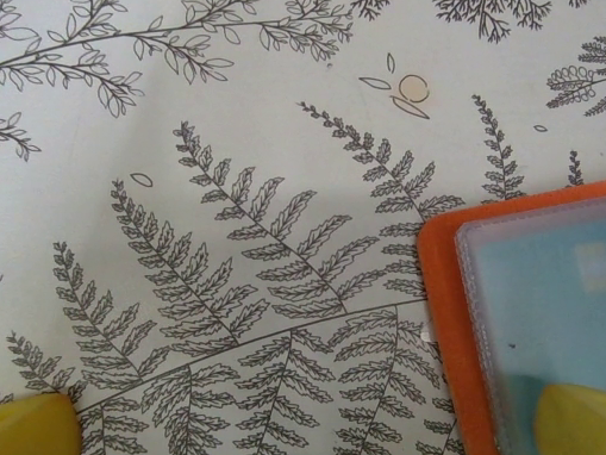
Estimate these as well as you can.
Q1. distance from camera to pixel column 562, row 332?
A1. around 104 mm

Q2. Where along the depth axis is the orange-red card holder seen at column 445, row 301, counting from the camera?
A2. around 104 mm

Q3. Pixel column 27, row 189 — depth?
A3. around 100 mm

Q4. Measured from the camera, is pixel column 364, row 7 farther than pixel column 31, row 363?
A4. yes

Q5. Find the distance between the orange-red card holder seen at column 445, row 301 and pixel column 27, row 189.
A5. around 96 mm

